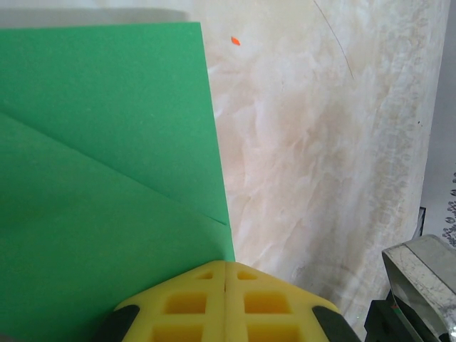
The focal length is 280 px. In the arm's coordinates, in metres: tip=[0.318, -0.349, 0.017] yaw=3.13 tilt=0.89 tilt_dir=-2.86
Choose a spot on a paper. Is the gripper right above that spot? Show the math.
Paper: at (106, 142)
Where the gripper would land: (217, 271)
Gap right in the image ≈ -0.036 m
Gap up in the image ≈ 0.047 m
Image right, in the arm's axes = (cos(yaw), sin(yaw)) = (cos(3.13), sin(3.13)) = (-1.000, 0.012)
Image up, in the arm's axes = (-sin(yaw), cos(yaw)) = (-0.012, -1.000)
Move = gap right · image right + gap up · image up = -0.036 · (-1.000, 0.012) + 0.047 · (-0.012, -1.000) = (0.035, -0.047) m
New position = tip + move = (0.318, -0.349) + (0.035, -0.047) = (0.353, -0.396) m
Distance to move = √(0.035² + (-0.047)²) = 0.059 m
Lined up (within 0.02 m)? 0.059 ≥ 0.02, so no
